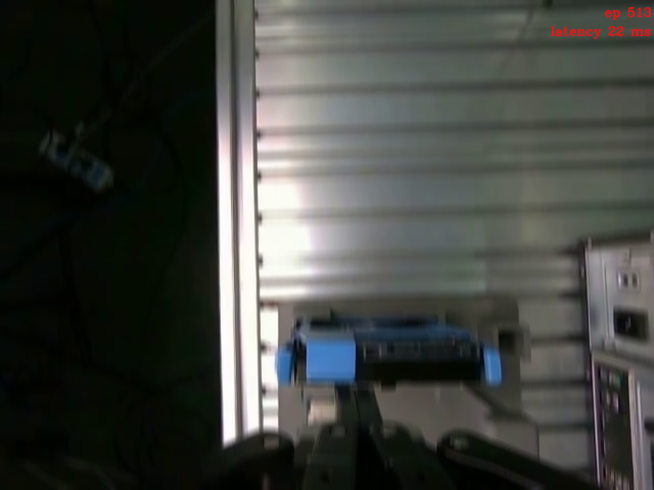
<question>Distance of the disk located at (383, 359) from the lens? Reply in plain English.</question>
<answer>The disk located at (383, 359) sits 22 cm from the camera.</answer>
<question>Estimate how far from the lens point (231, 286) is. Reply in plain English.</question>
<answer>The z-distance from the camera to point (231, 286) is 37 cm.</answer>
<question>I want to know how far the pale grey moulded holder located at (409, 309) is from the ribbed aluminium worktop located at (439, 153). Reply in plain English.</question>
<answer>The 3D distance between the pale grey moulded holder located at (409, 309) and the ribbed aluminium worktop located at (439, 153) comes to 15 cm.</answer>
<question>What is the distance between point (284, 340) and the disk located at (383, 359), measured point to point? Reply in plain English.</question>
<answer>The vector from point (284, 340) to the disk located at (383, 359) has a length of 16 cm.</answer>
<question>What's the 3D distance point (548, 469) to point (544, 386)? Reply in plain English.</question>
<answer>A string stretched from point (548, 469) to point (544, 386) would measure 32 cm.</answer>
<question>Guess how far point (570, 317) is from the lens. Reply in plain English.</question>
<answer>In this image, the depth of point (570, 317) is roughly 37 cm.</answer>
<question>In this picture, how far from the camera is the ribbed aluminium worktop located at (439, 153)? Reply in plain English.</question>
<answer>The range from the camera to the ribbed aluminium worktop located at (439, 153) is 38 cm.</answer>
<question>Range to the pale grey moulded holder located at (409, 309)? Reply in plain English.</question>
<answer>Relative to the camera, the pale grey moulded holder located at (409, 309) sits at a depth of 36 cm.</answer>
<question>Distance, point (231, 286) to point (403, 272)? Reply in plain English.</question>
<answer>The distance from point (231, 286) to point (403, 272) is 16 cm.</answer>
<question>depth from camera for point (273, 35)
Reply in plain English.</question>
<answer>The photo places point (273, 35) at a depth of 39 cm.</answer>
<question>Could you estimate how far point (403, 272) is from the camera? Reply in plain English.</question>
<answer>Measured from the camera, point (403, 272) is 37 cm away.</answer>
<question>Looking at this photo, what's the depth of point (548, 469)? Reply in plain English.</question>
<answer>The camera sees point (548, 469) at a depth of 9 cm.</answer>
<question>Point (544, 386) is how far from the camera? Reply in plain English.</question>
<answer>Seen from the camera, point (544, 386) lies at a depth of 37 cm.</answer>
